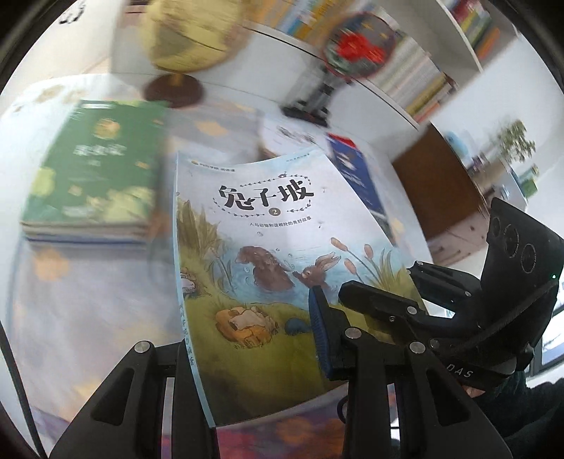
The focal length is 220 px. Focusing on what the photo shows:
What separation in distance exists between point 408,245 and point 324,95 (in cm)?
43.9

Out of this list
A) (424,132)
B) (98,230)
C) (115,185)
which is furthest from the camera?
(424,132)

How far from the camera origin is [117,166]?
0.187 m

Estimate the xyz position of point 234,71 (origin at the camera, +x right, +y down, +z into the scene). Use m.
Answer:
(-0.109, -0.388, 0.399)

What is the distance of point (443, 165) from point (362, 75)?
1.372 feet

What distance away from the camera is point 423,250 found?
0.526m

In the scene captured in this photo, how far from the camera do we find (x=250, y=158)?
13.24 inches

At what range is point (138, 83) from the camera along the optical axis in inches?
11.87

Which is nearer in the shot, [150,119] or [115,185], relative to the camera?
[115,185]

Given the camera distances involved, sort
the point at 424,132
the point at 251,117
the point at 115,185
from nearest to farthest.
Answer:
the point at 115,185
the point at 251,117
the point at 424,132

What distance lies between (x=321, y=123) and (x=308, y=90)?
0.101m

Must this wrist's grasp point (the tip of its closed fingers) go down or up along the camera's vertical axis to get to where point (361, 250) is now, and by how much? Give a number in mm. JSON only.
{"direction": "up", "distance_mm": 22}

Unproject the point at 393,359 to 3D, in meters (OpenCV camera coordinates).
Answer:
(0.046, 0.051, 0.068)

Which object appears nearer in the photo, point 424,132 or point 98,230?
point 98,230

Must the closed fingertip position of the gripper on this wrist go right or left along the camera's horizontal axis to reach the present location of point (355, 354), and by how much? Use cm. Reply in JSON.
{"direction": "right", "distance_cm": 3.0}

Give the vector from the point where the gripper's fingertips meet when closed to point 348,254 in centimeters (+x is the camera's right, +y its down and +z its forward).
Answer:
(5.4, -1.9, 3.3)

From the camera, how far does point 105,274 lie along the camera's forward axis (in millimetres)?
162

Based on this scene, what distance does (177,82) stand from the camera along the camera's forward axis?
1.024 feet

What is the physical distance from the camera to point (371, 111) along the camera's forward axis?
0.552 metres

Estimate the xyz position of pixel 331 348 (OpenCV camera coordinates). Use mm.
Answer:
(21, 46, 77)

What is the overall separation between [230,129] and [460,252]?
4.434 ft

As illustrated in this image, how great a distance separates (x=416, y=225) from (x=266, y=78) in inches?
23.46

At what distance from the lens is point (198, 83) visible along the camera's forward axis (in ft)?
1.168

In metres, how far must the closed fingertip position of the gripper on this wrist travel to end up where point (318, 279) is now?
0.032

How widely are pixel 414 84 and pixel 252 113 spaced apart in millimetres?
562

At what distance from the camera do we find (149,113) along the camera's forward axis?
0.247 meters
